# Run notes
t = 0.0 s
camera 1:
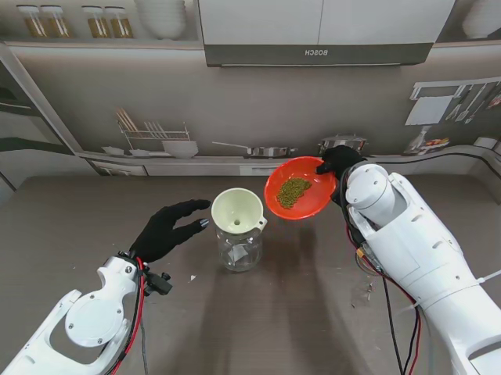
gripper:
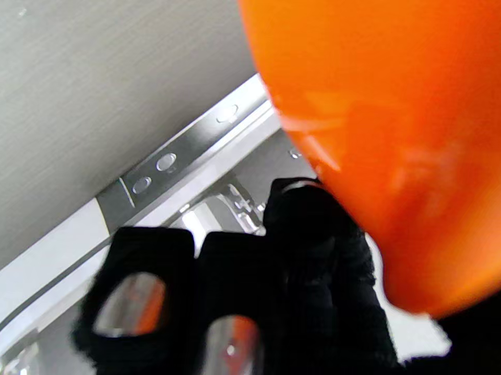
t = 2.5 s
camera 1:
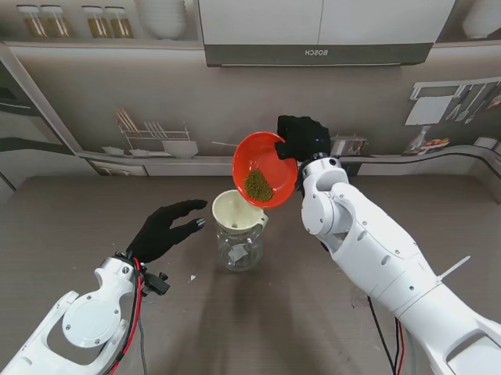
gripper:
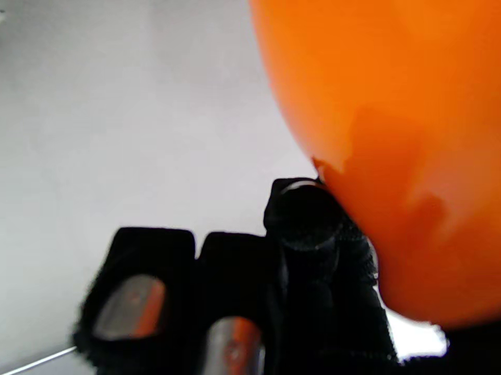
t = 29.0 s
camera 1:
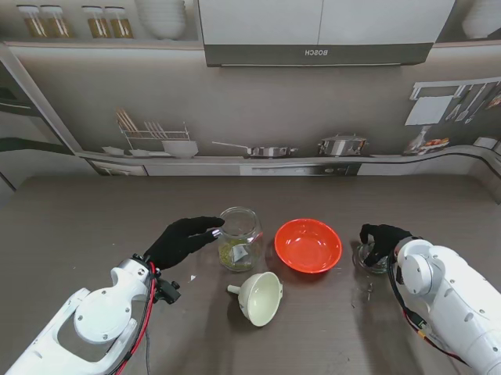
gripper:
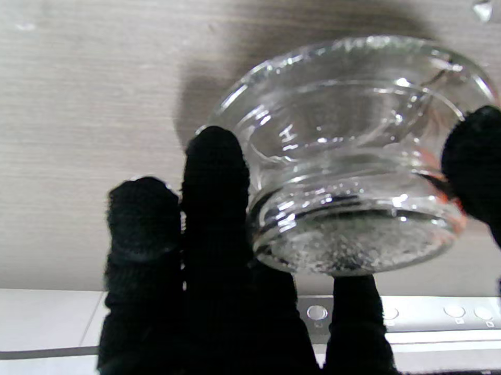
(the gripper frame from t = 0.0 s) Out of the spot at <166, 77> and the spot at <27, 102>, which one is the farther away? The spot at <166, 77>
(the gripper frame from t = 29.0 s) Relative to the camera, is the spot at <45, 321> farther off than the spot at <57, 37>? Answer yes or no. Yes
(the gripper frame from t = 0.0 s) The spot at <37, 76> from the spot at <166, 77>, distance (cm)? 11.2 centimetres
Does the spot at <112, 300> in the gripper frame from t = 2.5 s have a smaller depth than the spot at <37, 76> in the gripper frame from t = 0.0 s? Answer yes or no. Yes
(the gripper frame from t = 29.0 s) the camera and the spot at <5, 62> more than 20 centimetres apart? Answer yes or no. No
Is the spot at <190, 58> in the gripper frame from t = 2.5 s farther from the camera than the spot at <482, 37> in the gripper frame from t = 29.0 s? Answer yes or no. Yes
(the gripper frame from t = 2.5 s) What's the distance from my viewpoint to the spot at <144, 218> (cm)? 25.5 centimetres
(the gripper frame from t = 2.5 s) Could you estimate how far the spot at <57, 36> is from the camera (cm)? 22.8 centimetres
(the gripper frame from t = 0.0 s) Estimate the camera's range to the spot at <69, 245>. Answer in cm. 35.8 centimetres
